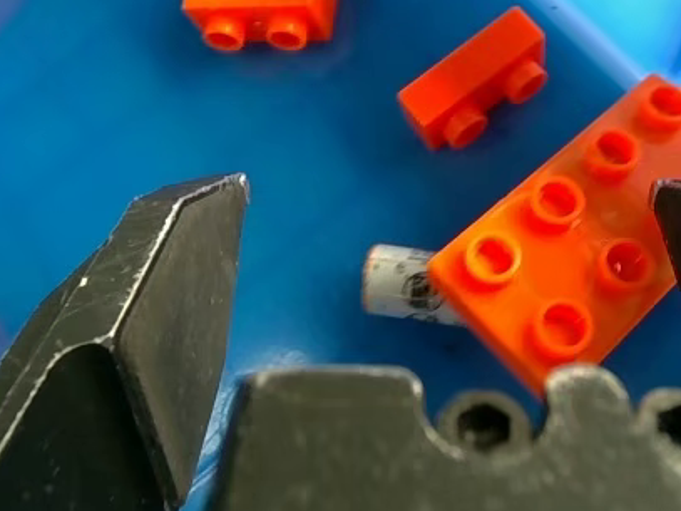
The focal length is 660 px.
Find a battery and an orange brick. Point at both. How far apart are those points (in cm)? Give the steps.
Battery: pixel (410, 287), depth: about 12.2 cm
Orange brick: pixel (598, 240), depth: about 11.2 cm
Difference in the image plane: about 3.3 cm
Depth difference = 12.2 - 11.2 = 1.0 cm
Distance = sqrt(difference in the image plane^2 + depth difference^2) = sqrt(3.3^2 + 1.0^2) = 3.4 cm
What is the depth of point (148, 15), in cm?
17.9
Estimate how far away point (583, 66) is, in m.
0.15
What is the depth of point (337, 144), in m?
0.15
